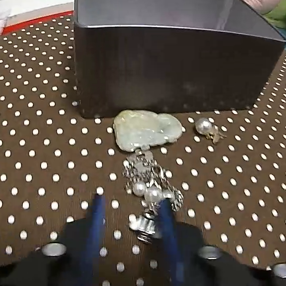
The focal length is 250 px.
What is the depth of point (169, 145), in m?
0.158
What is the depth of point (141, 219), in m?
0.124
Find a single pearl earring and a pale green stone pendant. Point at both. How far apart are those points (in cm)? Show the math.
Single pearl earring: at (207, 127), depth ≈ 16.2 cm
Pale green stone pendant: at (146, 133), depth ≈ 15.2 cm
Offset in the image plane ≈ 4.2 cm
Depth offset = 16.2 - 15.2 = 1.0 cm
Distance = √(offset in the image plane² + depth offset²) = √(4.2² + 1.0²) = 4.3 cm
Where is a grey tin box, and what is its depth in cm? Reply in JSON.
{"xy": [172, 70], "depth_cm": 14.4}
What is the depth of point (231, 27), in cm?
20.8
